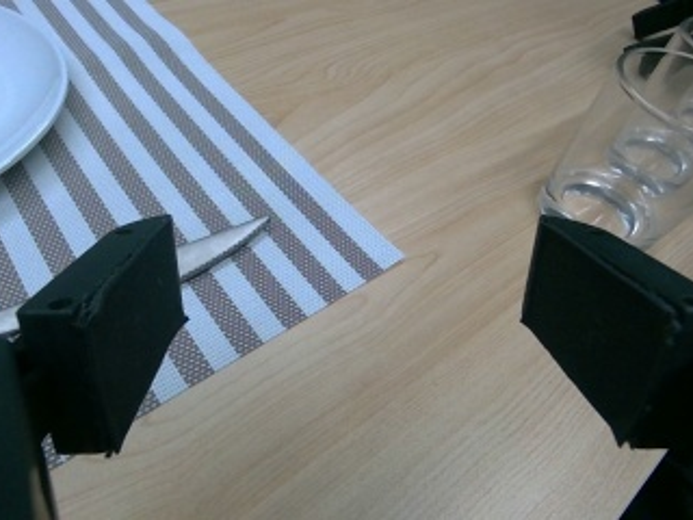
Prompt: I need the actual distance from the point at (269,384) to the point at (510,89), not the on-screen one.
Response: Roughly 286 mm in a straight line.

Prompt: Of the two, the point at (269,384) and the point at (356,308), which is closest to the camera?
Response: It looks like the point at (269,384) is nearer.

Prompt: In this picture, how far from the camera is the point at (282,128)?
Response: It's about 278 mm away.

